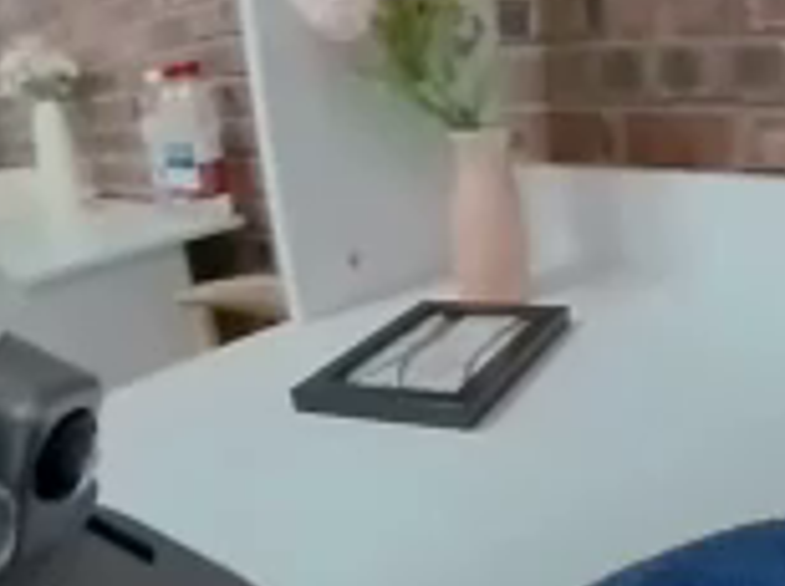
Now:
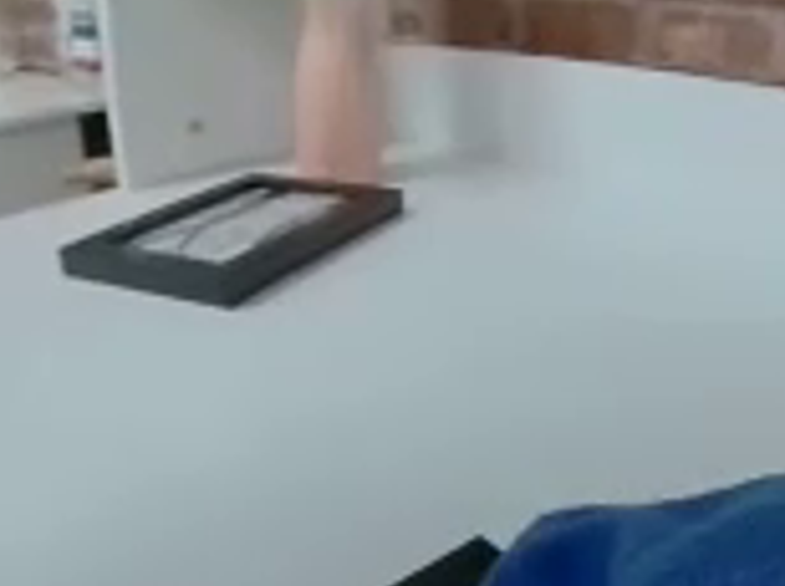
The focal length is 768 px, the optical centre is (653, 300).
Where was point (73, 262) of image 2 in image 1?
[304, 400]
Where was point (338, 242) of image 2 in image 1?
[531, 359]
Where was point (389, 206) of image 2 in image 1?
[559, 321]
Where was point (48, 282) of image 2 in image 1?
[286, 420]
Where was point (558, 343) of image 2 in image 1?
[759, 434]
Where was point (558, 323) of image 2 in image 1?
[751, 416]
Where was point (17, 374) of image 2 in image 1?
[309, 507]
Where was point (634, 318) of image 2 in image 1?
out of view
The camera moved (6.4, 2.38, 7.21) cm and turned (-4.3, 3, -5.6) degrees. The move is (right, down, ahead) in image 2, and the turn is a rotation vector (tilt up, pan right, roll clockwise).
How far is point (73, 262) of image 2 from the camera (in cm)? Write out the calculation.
Same point in image 1: (304, 400)
Lens distortion: too large to triangulate
Depth ≈ 32.0 cm
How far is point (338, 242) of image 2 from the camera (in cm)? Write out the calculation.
Same point in image 1: (531, 359)
Lens distortion: too large to triangulate
Depth ≈ 38.0 cm
